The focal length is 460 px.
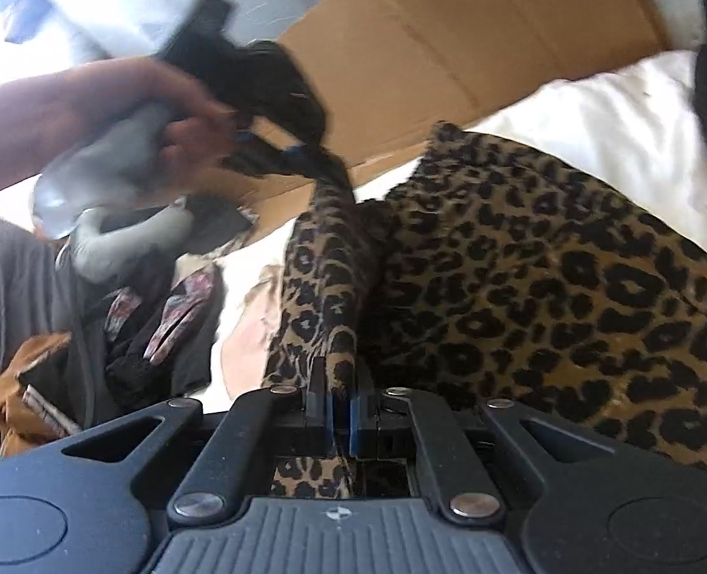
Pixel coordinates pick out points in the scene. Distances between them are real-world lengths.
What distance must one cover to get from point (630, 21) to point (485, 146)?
0.186 m

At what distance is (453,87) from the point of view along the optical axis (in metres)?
0.476

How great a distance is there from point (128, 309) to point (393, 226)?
464 millimetres

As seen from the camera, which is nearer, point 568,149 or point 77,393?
point 568,149

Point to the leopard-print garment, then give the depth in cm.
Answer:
(567, 285), 24.7 cm

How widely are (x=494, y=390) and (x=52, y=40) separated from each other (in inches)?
38.40

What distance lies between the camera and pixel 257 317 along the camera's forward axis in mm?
535

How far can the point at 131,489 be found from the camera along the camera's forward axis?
0.058m

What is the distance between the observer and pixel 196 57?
0.769ft

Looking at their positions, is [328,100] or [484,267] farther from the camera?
[328,100]

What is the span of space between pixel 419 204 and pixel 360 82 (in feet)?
0.733

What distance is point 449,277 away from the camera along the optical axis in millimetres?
340

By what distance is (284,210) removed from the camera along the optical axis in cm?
77.6

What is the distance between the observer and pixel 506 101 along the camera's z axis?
45.9cm

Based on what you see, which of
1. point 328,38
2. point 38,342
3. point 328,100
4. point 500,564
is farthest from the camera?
point 38,342

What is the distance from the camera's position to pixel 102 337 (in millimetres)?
636

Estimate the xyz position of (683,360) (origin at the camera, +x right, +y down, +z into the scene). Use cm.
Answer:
(15.0, 3.6, 17.3)

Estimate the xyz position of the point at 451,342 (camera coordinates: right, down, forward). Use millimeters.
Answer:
(63, 36, 294)
